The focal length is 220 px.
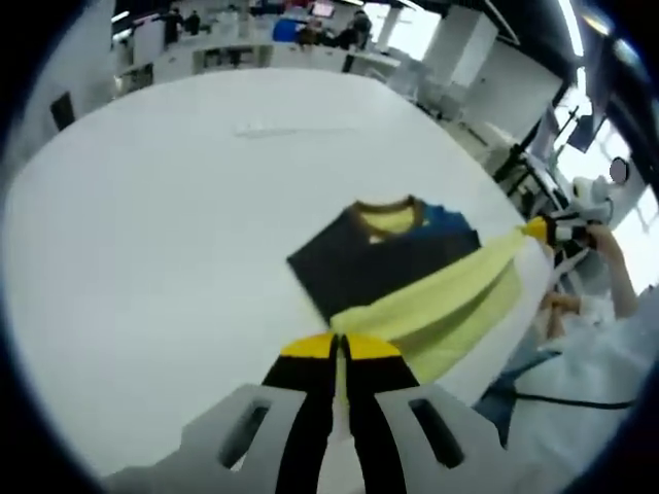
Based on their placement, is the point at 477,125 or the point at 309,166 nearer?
the point at 309,166

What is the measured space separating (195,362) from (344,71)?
3.714 m

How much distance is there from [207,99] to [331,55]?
1974mm

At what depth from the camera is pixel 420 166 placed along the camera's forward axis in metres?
0.463

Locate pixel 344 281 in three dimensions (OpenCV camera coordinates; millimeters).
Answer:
(8, 45, 247)

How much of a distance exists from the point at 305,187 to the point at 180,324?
0.252 metres

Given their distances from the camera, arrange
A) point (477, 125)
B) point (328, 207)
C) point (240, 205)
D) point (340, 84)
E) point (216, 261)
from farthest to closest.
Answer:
point (477, 125) → point (340, 84) → point (328, 207) → point (240, 205) → point (216, 261)

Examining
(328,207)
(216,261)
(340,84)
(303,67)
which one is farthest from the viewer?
(303,67)

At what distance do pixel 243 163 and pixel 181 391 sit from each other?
0.332 m

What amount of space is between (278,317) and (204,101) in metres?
0.589

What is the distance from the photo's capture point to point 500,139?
4.849ft

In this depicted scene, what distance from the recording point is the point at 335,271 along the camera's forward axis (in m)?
0.251

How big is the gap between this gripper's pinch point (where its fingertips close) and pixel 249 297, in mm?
126

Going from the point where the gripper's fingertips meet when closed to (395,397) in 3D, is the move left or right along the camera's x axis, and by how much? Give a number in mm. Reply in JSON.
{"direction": "right", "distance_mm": 22}

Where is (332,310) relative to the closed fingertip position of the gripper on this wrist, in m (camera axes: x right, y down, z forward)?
(-0.003, 0.022, 0.100)

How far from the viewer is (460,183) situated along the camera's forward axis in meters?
0.483

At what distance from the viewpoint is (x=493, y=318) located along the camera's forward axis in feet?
0.870

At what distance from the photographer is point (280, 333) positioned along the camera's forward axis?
201 millimetres

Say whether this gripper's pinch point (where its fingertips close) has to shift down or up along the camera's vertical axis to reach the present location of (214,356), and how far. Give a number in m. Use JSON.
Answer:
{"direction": "down", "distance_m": 0.062}

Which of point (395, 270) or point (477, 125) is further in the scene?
point (477, 125)

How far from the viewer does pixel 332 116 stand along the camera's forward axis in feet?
1.608

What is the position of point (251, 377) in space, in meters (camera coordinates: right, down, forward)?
(-0.082, 0.130, 0.169)

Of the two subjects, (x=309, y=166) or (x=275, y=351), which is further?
(x=309, y=166)

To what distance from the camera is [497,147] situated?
61.25 inches

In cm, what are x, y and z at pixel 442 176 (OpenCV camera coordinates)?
(25.2, -15.7, 46.8)

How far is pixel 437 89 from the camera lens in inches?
98.48

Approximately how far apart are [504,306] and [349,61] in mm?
3603
